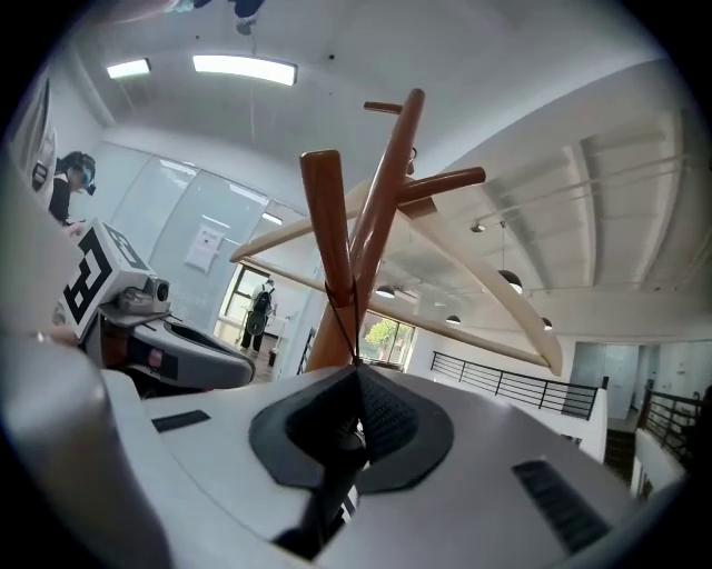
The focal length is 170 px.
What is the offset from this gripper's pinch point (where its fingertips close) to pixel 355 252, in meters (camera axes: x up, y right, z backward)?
(0.078, 0.005, -0.032)

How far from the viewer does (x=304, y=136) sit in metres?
1.932

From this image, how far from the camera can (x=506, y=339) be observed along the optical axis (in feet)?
13.031

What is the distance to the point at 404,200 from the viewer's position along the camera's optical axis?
0.485ft

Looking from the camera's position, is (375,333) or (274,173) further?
(375,333)

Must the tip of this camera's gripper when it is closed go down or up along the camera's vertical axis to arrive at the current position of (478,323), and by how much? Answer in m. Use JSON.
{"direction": "down", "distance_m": 1.281}

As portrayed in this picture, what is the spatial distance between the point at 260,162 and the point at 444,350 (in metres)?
7.760

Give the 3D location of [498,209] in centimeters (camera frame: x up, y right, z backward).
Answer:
(110.8, 211.9, -196.1)

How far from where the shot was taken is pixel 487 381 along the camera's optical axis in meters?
4.110

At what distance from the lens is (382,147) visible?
1.922 metres

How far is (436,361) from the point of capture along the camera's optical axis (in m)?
6.106

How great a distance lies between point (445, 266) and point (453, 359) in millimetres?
3863

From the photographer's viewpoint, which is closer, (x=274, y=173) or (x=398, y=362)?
(x=274, y=173)

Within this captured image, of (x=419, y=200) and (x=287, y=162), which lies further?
(x=287, y=162)

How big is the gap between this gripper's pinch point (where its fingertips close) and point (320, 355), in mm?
29

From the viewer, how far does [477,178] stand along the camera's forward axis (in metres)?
0.130

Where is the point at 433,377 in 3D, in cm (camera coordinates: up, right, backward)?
(-379.4, 304.0, -591.2)

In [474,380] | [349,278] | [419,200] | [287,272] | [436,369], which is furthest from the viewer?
[436,369]

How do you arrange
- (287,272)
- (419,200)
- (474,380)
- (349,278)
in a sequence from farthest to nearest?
(474,380) → (287,272) → (419,200) → (349,278)

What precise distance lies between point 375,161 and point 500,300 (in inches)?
107.28

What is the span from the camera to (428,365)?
6215 mm

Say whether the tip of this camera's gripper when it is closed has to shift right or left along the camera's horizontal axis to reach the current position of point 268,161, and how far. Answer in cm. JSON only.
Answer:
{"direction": "left", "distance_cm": 135.9}

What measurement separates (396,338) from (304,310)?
16.751 ft

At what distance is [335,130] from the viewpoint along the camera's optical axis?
5.965ft

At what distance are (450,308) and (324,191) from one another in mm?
6670

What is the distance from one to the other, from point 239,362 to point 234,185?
113.49 inches

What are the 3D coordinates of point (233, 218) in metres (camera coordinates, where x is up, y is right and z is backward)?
(0.891, -1.709, -1.914)
